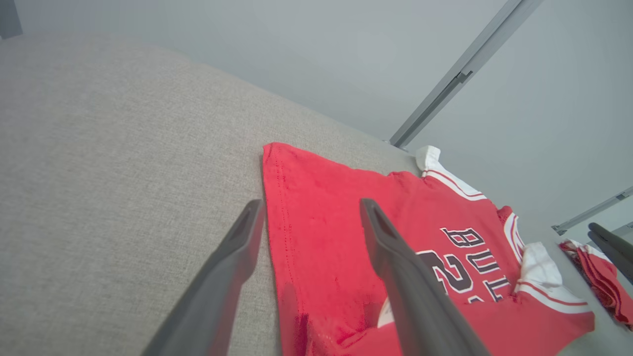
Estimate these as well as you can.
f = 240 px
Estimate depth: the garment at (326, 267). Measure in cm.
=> 18.4 centimeters.
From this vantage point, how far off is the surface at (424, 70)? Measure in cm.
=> 58.6 centimeters.
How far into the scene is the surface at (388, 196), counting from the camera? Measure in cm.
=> 27.1 centimeters.
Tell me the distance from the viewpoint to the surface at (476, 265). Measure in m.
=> 0.273 meters.
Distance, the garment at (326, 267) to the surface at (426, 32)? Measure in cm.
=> 57.7 centimeters.
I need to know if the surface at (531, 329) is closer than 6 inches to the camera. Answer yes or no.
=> No.
